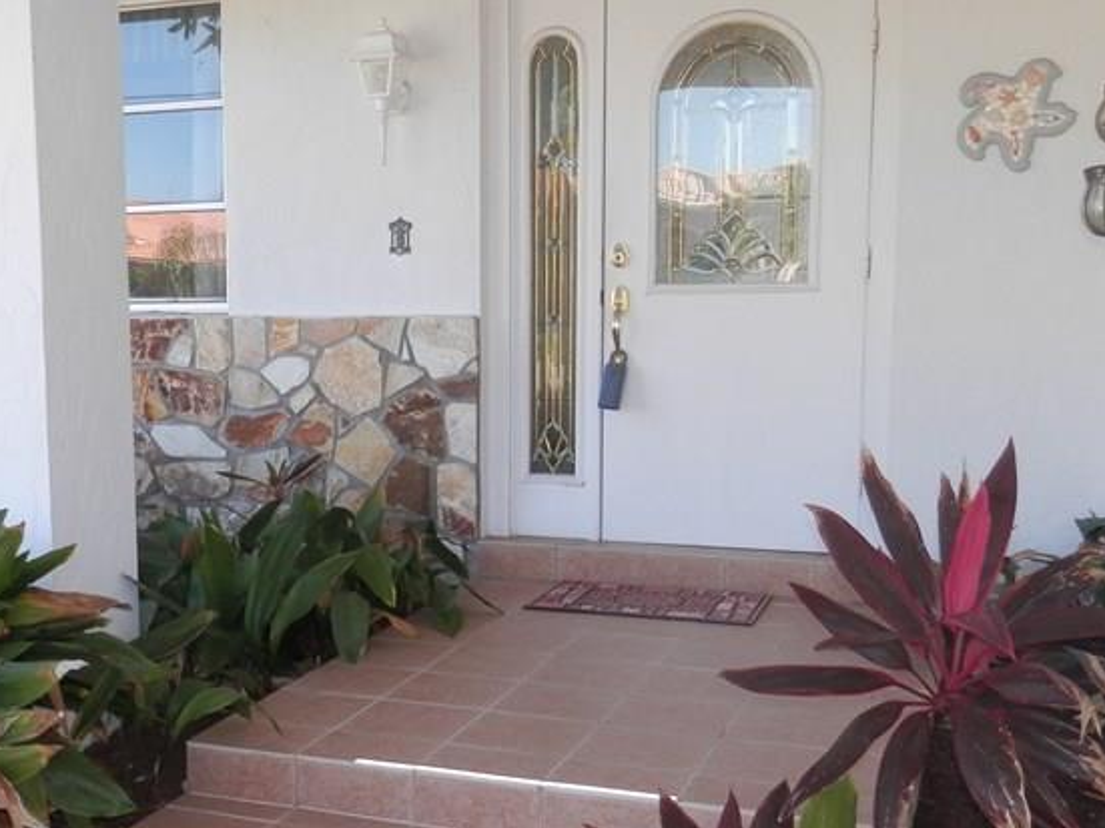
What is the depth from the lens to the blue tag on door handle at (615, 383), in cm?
541.9
